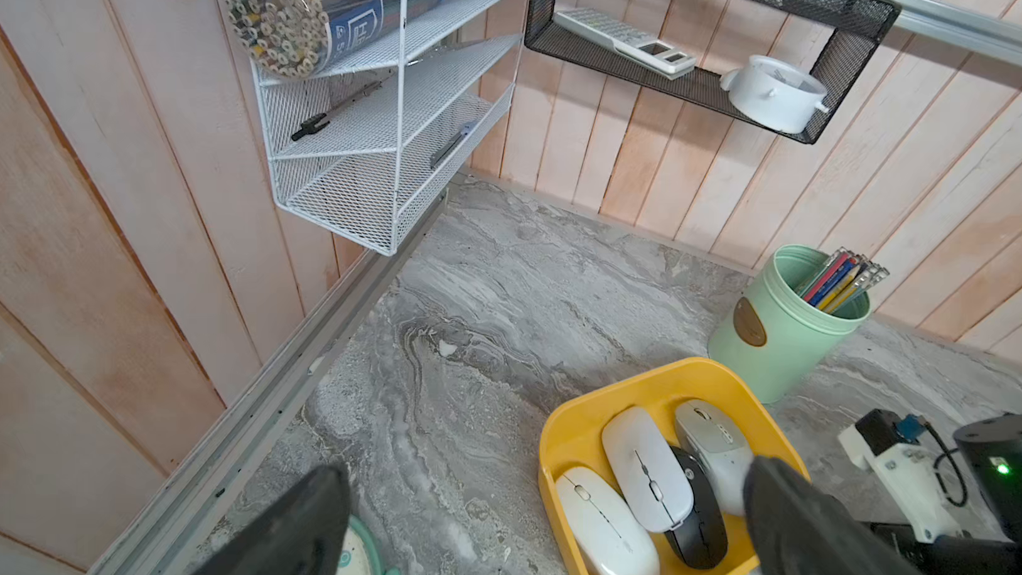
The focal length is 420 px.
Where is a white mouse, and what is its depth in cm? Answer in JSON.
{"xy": [648, 472], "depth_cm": 37.4}
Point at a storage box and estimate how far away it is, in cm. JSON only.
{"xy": [693, 378], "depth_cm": 46.0}
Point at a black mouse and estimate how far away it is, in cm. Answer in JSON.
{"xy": [698, 540], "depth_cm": 36.9}
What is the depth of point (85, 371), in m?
0.29
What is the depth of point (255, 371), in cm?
45.6
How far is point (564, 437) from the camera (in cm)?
41.2
